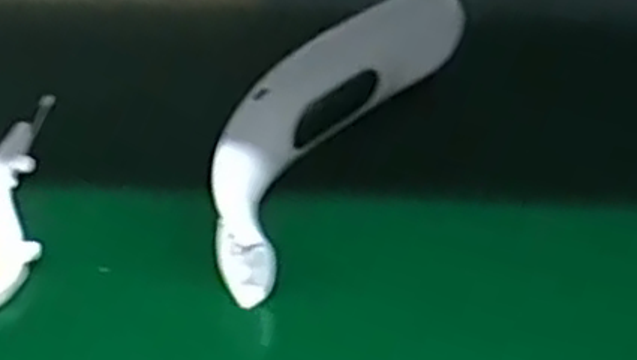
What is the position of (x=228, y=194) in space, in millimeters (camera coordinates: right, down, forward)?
(-37, 6, 403)

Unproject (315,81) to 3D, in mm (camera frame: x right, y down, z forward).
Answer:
(-1, -45, 452)

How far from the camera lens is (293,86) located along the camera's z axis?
0.446 m

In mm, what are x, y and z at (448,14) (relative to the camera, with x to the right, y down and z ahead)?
(66, -84, 506)

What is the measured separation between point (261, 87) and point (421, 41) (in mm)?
100

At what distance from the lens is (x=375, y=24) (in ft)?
1.531

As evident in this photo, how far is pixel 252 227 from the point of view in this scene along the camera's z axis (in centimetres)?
39.3

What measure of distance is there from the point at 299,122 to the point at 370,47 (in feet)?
0.175

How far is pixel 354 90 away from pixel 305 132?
3.4 cm

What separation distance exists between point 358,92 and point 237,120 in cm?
7.5

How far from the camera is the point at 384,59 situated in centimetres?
48.0

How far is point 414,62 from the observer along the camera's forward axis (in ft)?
1.642

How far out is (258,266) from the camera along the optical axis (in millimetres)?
410

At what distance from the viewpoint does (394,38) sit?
48.0 cm

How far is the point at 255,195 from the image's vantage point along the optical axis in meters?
0.436

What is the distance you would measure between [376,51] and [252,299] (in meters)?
0.138

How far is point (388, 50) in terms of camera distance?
479 mm

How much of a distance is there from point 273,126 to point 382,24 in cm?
7.7
